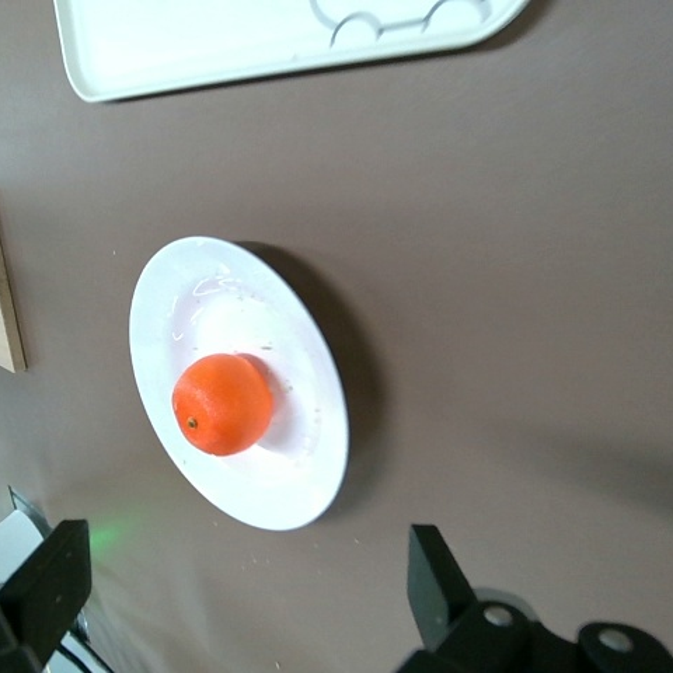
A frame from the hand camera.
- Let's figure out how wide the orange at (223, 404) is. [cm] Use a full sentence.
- The estimated width of the orange at (223, 404) is 7.8 centimeters.
